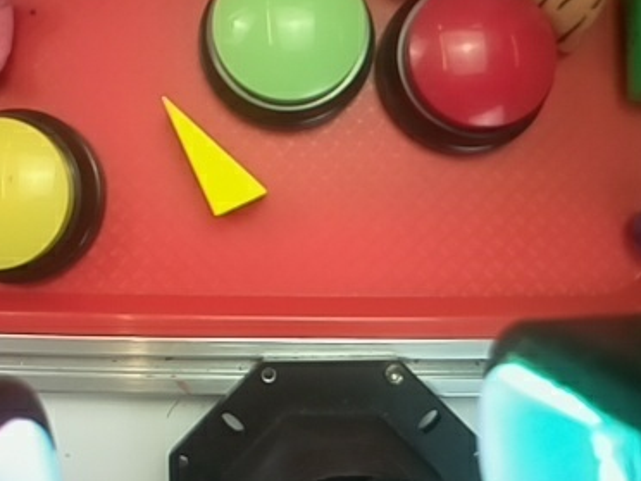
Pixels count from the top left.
What's the straight distance from the light green button near (288, 31) over to the red plastic tray near (441, 271)? Reply in plain English.
Answer:
They're about 13.9 cm apart.
Find the distance between the small matte yellow wedge block near (212, 159) and the camera. Reply in plain English.
Answer:
The small matte yellow wedge block near (212, 159) sits about 25.7 cm away.
If I'm looking through this camera, how far away is the red plastic tray near (441, 271)? Reply in plain English.
Answer:
The camera is 29.3 cm from the red plastic tray near (441, 271).
What distance is pixel (286, 2) from the camera at? Reply in plain English.
Answer:
It's 25.1 cm away.
Find the real distance, not the image one, between the small matte yellow wedge block near (212, 159) and the red button near (476, 54). Reply in plain English.
Answer:
About 12.9 cm apart.
